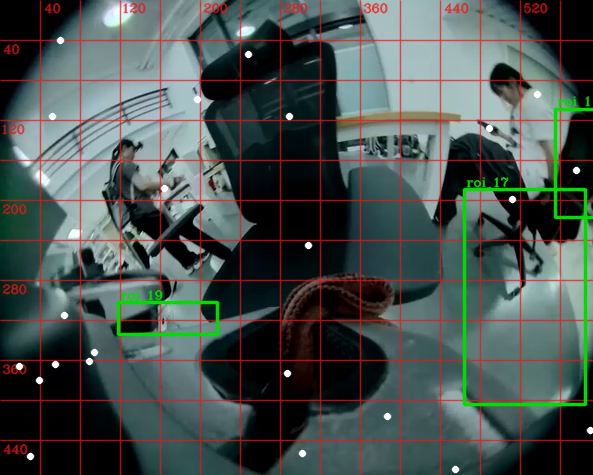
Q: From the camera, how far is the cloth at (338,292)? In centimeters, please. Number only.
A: 8
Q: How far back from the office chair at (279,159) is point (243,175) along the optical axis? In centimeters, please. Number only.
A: 7
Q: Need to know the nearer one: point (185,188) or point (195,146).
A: point (185,188)
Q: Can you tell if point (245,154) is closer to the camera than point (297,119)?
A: no
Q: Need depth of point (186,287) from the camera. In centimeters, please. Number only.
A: 127
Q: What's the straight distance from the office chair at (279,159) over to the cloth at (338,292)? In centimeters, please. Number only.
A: 45
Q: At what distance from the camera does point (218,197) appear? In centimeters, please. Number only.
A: 335
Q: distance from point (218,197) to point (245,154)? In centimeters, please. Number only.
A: 358
